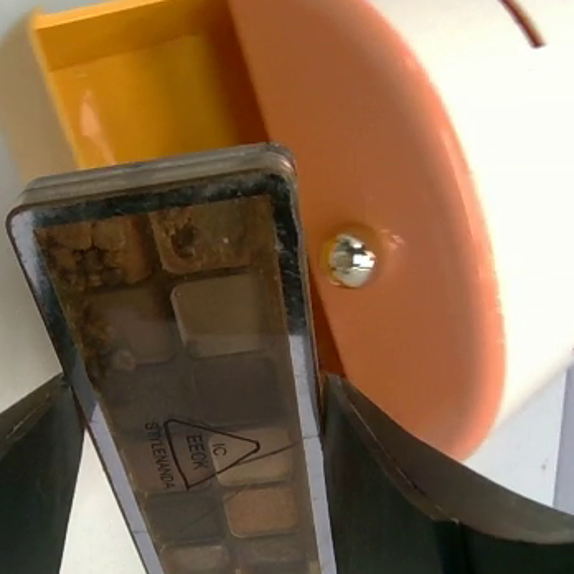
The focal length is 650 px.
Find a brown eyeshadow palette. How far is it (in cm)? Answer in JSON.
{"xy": [167, 272], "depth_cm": 11.9}
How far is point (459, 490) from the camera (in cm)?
8.1
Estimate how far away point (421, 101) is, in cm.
18.8
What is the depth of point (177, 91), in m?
0.30
